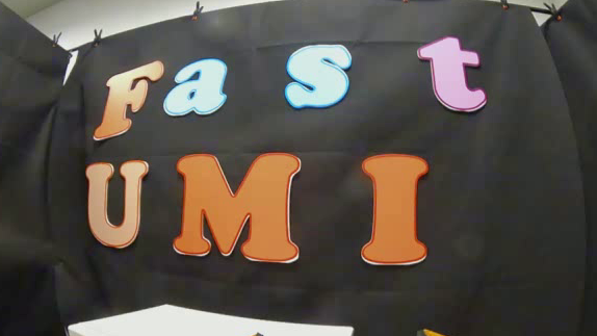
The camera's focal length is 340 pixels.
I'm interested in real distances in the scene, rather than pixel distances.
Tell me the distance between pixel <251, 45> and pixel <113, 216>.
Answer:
The distance is about 29.3 in.
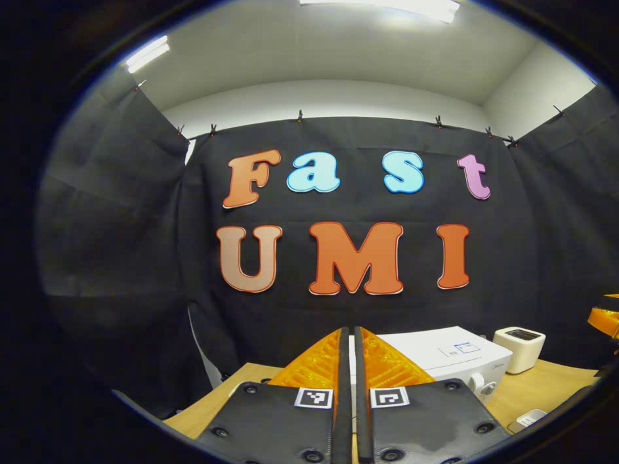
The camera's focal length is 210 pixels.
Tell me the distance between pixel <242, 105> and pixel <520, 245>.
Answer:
The distance is about 101.7 in.
